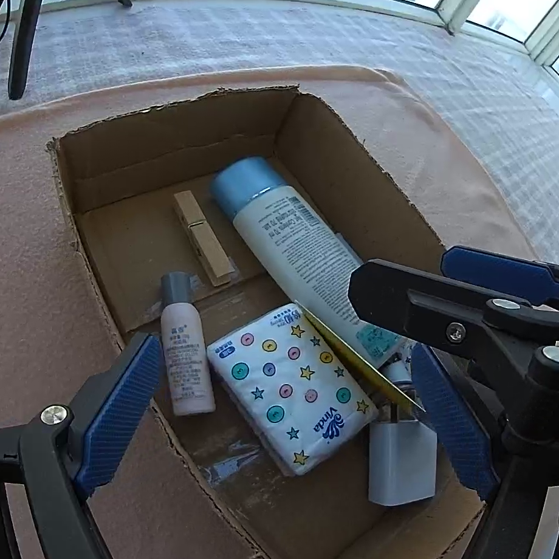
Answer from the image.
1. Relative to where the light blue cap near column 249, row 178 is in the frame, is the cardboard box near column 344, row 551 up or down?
down
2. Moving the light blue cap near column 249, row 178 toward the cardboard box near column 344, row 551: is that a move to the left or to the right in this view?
right
